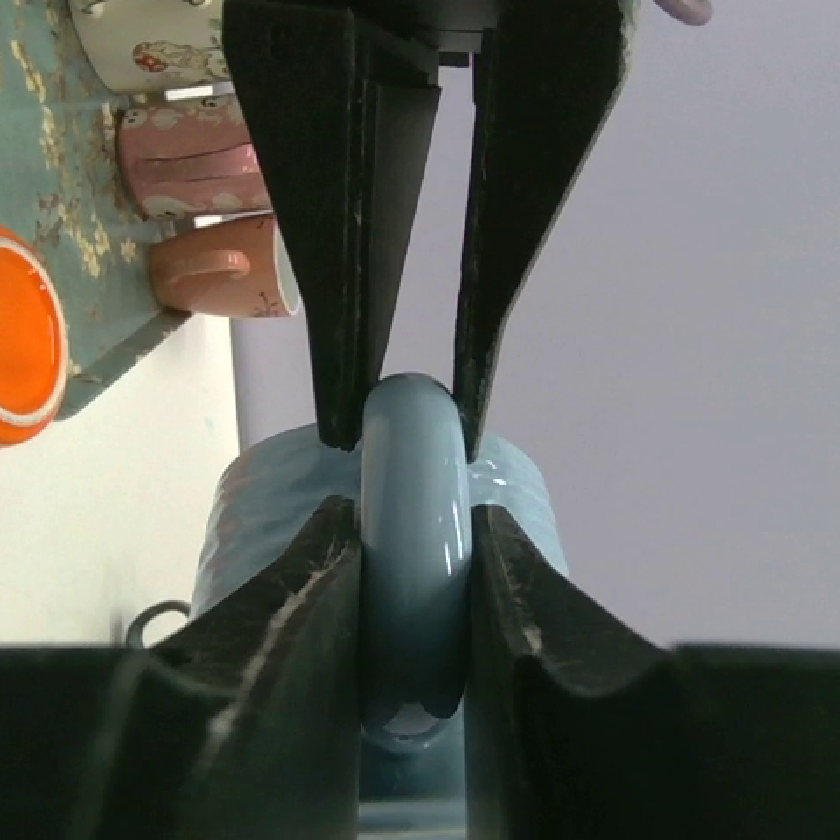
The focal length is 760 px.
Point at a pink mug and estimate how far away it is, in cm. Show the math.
Position in the image: (186, 156)
Edges: (183, 99), (198, 214)
Span in the image = sqrt((198 - 183)^2 + (214 - 99)^2) = 116 px
Real span: about 7.9 cm
Distance = focal length * real span / span in the image = 760 * 7.9 / 116 = 51.8 cm
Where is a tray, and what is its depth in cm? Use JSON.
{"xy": [6, 105], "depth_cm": 40.9}
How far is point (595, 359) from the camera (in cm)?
72.7
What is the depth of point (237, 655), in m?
0.071
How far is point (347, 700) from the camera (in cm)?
9.7
